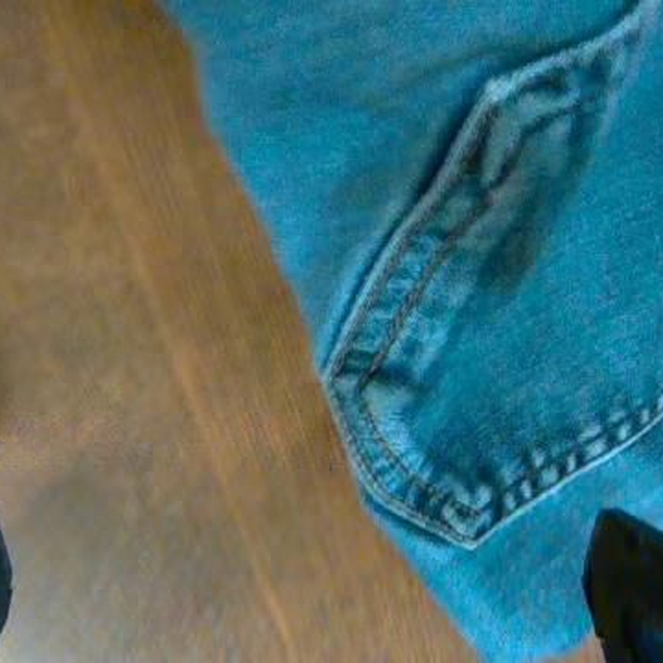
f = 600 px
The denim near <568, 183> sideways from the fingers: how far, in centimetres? Lining my fingers up with the denim near <568, 183> takes a sideways move of 5.9 centimetres to the right.
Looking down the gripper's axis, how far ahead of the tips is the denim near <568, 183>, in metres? Depth-wise, along the approach, the denim near <568, 183> lies in front of the fingers by 0.062 metres.
